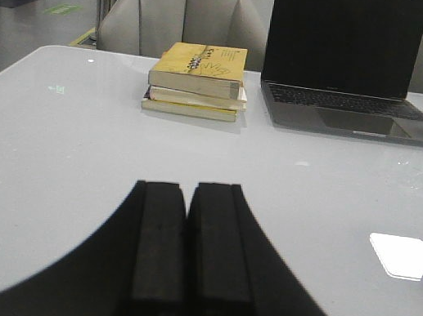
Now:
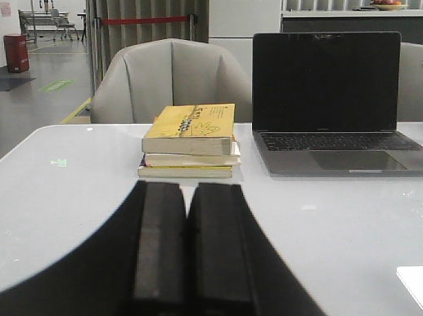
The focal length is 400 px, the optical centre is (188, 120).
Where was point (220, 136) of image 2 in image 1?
[229, 79]
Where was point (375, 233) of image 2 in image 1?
[371, 194]
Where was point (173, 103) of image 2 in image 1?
[183, 41]
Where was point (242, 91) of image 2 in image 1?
[256, 39]
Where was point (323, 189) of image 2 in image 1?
[324, 145]
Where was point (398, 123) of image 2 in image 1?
[409, 93]
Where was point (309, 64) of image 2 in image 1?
[331, 19]
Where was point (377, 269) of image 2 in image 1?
[368, 227]
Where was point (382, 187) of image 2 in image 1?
[383, 152]
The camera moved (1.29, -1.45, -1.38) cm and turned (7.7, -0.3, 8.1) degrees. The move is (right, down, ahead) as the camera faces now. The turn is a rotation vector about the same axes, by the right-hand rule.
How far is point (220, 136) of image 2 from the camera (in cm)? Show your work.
In image 1: (229, 79)
Lens distortion: small
With the camera's turn undone = (229, 79) rotated by (-7.7, 0.3, -8.1) degrees = (229, 127)
Disparity in x = 229 − 220 = 9 px, too small to triangulate
Estimated depth ≈ 63.3 cm
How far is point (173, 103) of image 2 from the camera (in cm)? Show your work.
In image 1: (183, 41)
Lens distortion: small
With the camera's turn undone = (183, 41) rotated by (-7.7, 0.3, -8.1) degrees = (178, 97)
Disparity in y = 97 − 103 = -6 px, too small to triangulate
Estimated depth ≈ 122.4 cm
